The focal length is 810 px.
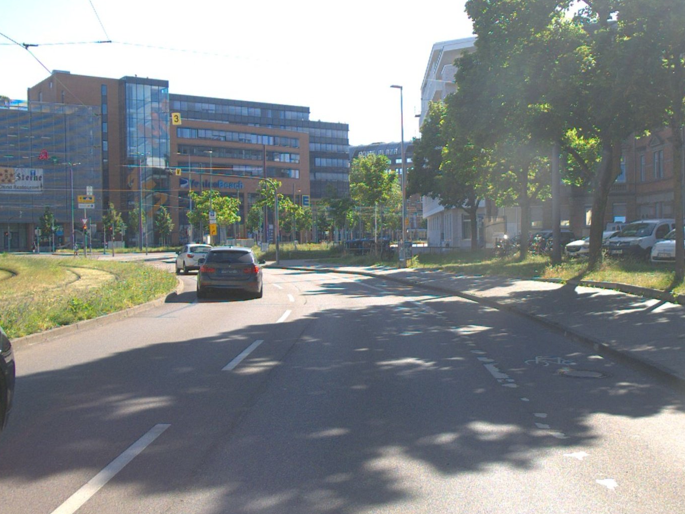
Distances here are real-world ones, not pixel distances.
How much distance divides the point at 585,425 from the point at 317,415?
2.30 metres

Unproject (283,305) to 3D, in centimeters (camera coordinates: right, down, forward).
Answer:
(-141, 112, 1957)

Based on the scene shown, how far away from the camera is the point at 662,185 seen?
199 ft

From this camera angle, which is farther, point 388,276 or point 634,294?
point 388,276

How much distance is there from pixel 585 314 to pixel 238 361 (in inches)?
301

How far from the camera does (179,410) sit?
7.30 metres

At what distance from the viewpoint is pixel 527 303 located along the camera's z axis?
1833 cm

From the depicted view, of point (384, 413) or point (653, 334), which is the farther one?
point (653, 334)

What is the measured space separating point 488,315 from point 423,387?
865 cm

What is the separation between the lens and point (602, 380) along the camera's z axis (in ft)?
29.0

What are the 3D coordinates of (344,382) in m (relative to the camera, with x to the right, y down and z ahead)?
(0.03, 1.28, 8.65)

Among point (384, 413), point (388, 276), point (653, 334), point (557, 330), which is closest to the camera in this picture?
point (384, 413)

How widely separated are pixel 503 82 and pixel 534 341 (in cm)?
978

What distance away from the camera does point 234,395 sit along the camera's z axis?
26.2 ft

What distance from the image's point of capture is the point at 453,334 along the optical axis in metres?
13.3

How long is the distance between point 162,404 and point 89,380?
174 cm

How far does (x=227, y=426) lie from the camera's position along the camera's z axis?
22.3 feet

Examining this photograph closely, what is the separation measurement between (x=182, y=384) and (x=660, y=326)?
7571 mm

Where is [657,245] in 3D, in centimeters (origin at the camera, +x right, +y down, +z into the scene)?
(1145, -38, 2864)

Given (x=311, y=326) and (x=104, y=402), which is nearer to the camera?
(x=104, y=402)

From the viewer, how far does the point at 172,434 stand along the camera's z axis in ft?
20.9

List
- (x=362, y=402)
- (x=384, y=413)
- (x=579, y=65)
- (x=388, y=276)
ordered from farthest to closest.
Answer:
(x=388, y=276), (x=579, y=65), (x=362, y=402), (x=384, y=413)

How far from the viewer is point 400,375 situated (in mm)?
9231
